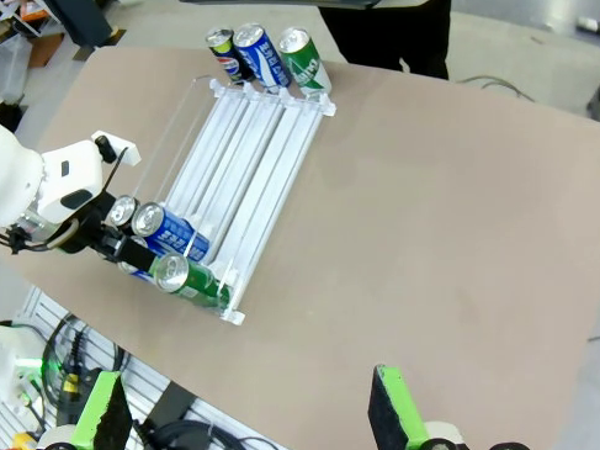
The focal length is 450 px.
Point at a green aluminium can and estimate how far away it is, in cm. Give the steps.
Location: (180, 276)
Endpoints: (184, 296), (200, 264)
Span in the image = √((200 − 184)² + (296 − 264)²) = 36 px
Real span ≈ 4.6 cm
Distance from the camera = focal length × real span / span in the image = 450 × 4.6 / 36 = 57.5 cm
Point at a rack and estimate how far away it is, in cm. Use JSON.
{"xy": [232, 164], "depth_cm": 74.4}
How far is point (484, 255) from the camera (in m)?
0.54
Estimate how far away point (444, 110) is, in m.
0.63
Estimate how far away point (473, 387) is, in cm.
49.7
